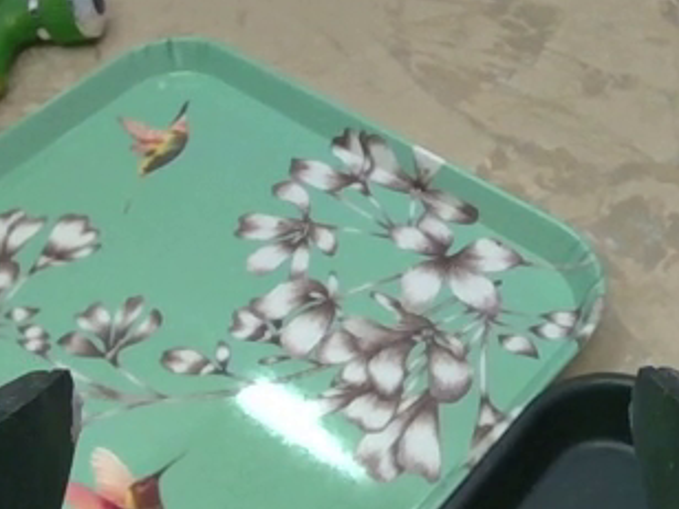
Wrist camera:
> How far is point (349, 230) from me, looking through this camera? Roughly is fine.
0.44 m
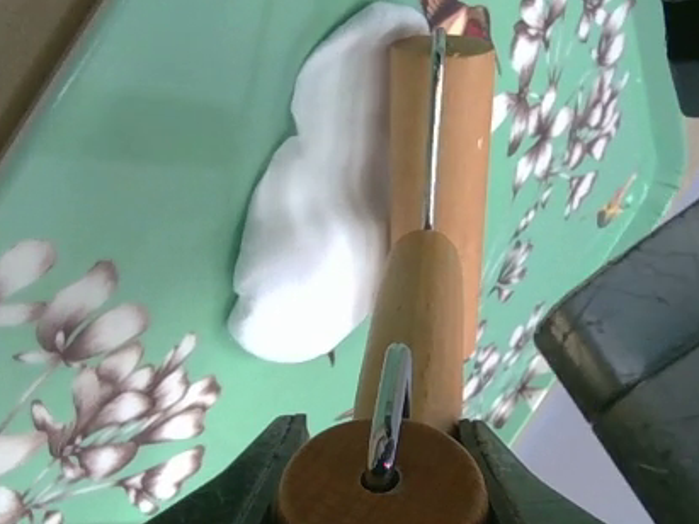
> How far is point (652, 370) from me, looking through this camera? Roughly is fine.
0.05 m
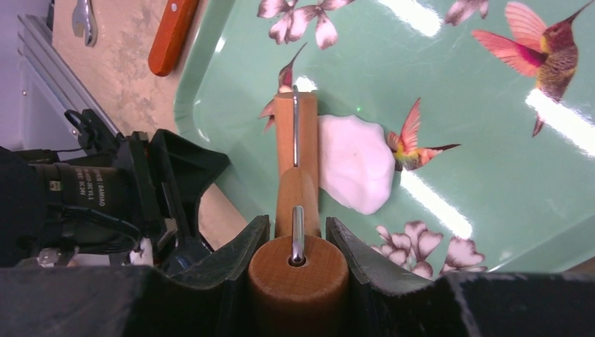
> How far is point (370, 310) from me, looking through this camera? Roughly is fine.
0.07 m
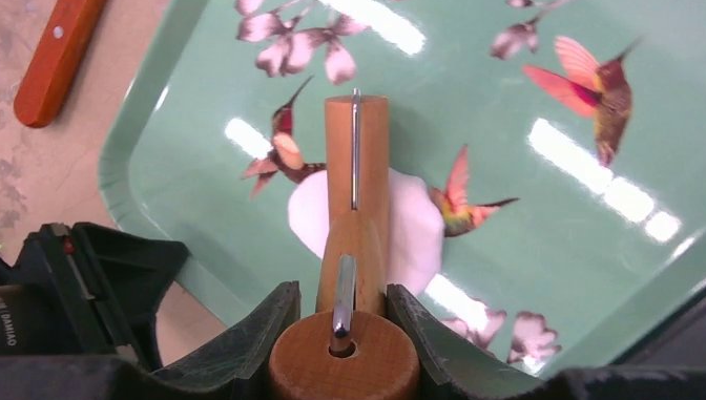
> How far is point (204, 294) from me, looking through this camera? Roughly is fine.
0.32 m
